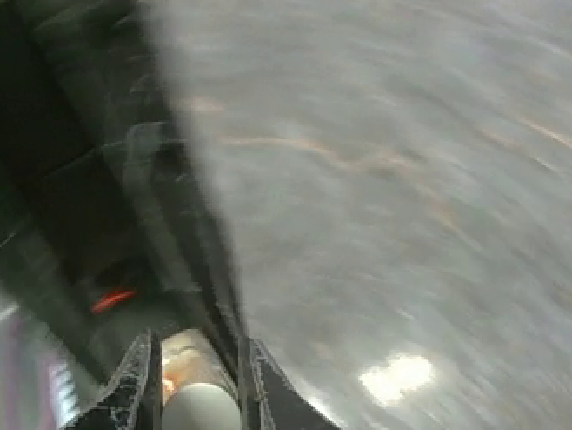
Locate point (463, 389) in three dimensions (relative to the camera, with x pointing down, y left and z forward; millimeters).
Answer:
(111, -112, 437)

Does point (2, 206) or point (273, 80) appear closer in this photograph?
point (2, 206)

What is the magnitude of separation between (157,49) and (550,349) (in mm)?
367

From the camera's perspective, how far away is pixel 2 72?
146 mm

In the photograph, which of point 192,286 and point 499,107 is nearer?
point 192,286

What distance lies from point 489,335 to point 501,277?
4.0 centimetres

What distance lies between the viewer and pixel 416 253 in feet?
1.589

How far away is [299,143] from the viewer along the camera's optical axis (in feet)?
1.801

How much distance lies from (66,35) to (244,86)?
1.509 feet

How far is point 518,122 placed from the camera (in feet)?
1.669

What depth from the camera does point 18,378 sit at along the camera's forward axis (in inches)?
20.40

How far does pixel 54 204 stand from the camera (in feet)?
0.589

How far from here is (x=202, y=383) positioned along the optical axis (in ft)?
0.492

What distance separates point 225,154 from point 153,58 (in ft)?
1.374

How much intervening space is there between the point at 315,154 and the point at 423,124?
0.083m

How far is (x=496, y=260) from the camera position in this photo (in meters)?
0.468

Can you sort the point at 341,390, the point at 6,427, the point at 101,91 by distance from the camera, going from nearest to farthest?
the point at 101,91 → the point at 341,390 → the point at 6,427

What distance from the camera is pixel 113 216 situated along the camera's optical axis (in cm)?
19.2

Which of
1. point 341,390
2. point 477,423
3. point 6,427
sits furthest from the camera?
point 6,427

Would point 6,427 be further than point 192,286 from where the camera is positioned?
Yes

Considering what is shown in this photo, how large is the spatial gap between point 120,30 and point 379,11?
18.78 inches

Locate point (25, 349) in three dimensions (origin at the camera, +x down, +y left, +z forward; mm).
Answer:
(108, 212, 529)

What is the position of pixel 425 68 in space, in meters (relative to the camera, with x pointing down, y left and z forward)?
(-0.112, -0.106, 0.549)
